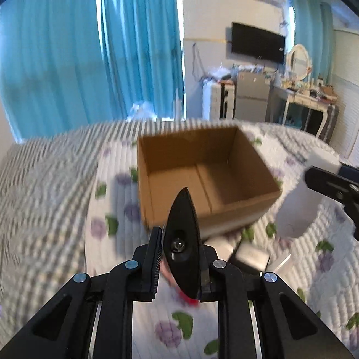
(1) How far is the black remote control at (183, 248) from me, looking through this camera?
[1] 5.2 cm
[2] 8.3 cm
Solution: 2
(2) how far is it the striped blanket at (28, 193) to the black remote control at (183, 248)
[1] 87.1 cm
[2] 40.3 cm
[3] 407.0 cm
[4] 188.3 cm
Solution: 2
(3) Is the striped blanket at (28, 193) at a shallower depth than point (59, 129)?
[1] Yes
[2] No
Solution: 1
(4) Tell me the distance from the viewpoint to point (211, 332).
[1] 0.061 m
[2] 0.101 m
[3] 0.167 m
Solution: 3
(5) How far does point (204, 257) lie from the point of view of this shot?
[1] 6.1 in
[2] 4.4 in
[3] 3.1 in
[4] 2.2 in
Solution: 3
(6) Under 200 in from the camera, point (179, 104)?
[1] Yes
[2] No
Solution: 1
